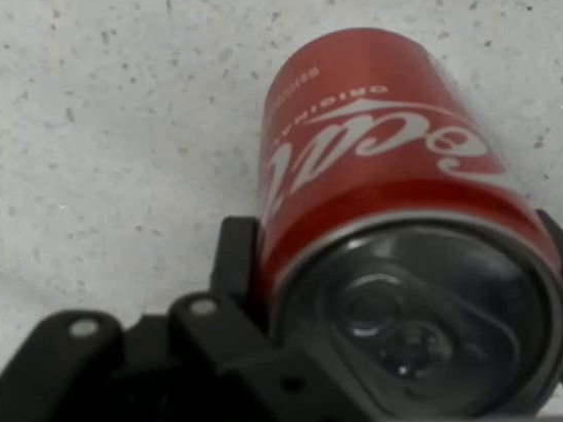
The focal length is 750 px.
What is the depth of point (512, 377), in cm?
13.5
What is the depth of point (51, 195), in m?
0.237
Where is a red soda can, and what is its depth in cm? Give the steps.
Pixel: (409, 265)
Endpoints: (262, 223), (540, 223)
Apparent size = 540 - 262 = 278 px
Real size ≈ 5.0 cm
Distance = focal length × real size / apparent size = 750 × 5.0 / 278 = 13.5 cm
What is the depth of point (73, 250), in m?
0.244
